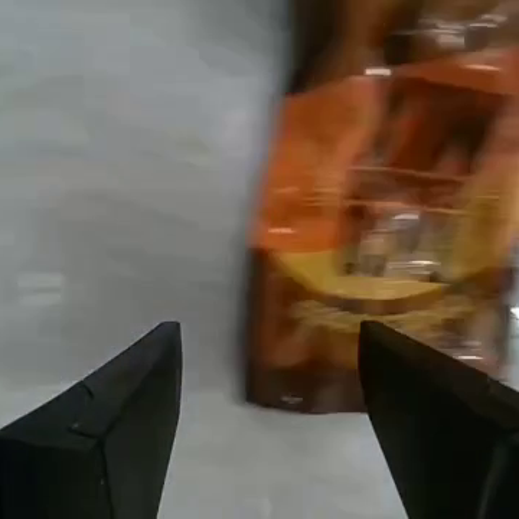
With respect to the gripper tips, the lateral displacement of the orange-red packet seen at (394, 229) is 3.4 centimetres to the right.
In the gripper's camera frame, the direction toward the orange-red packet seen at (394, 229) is up.
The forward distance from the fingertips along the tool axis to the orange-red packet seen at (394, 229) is 2.6 centimetres.
